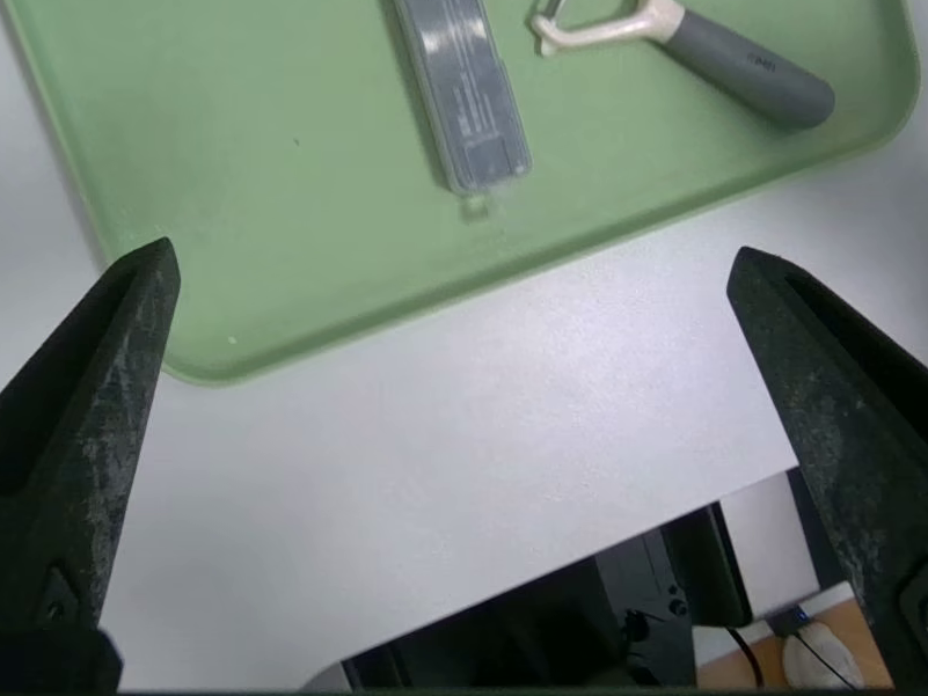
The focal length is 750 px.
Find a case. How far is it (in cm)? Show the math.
Pixel: (448, 46)
Opposite edges: (407, 51), (489, 27)
Apparent size = √((489 - 407)² + (51 - 27)²) = 85 px
Actual size ≈ 3.6 cm
Depth = focal length · actual size / apparent size = 750 · 3.6 / 85 = 31.8 cm
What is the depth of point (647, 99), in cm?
34.1
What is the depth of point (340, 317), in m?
0.326
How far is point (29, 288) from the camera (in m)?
0.303
